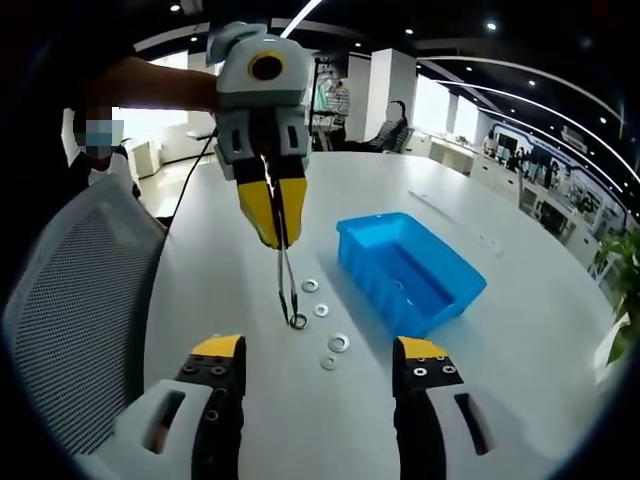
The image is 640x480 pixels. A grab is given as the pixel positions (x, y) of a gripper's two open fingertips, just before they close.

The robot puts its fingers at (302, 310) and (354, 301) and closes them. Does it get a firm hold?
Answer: No

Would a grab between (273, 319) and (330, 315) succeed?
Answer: No

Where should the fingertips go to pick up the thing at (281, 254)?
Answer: [[258, 275], [304, 270]]

